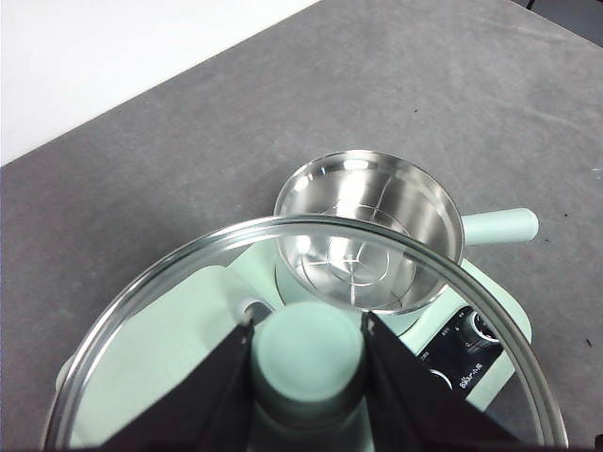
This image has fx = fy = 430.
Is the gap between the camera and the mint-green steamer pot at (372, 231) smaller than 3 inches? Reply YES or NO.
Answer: NO
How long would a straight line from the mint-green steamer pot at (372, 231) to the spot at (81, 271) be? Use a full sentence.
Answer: In the real scene, the mint-green steamer pot at (372, 231) and the spot at (81, 271) are separated by 15.5 inches, point to point.
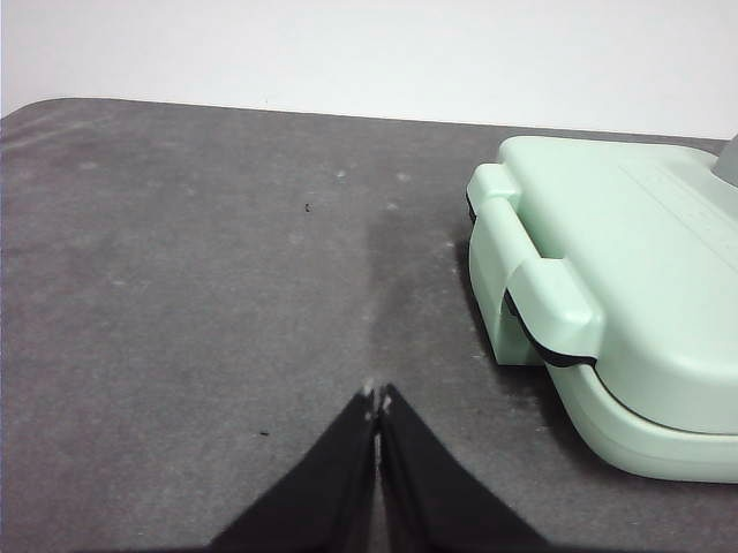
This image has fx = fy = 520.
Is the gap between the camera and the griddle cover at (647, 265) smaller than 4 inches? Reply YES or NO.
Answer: NO
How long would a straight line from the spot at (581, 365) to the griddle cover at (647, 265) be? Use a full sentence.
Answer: In the real scene, the spot at (581, 365) and the griddle cover at (647, 265) are separated by 2.2 inches, point to point.
